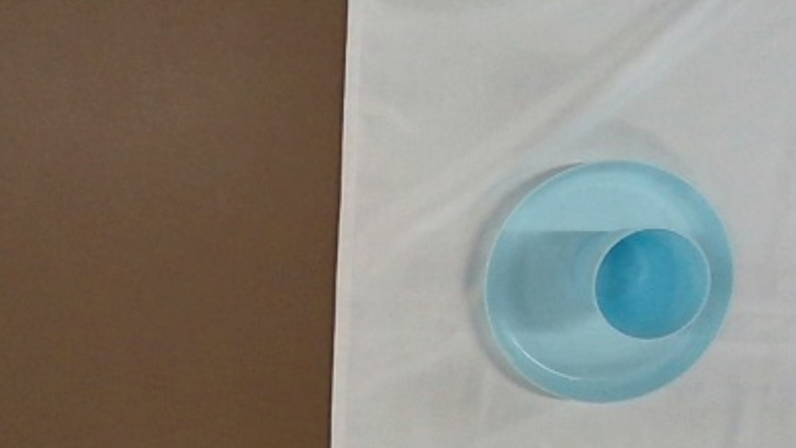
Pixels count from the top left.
Q1. If the robot was trying to centre the cup, did its aim overshoot to the left?
A1. yes

Q2. In photo terms, if a rope tied to the cup is pulled leftwards, does the cup move away from the centre or toward the centre?
A2. toward the centre

Q3. If you wanted to hide one of these under the other, which would go on top, the plate at <543, 326> or the cup?
A3. the plate

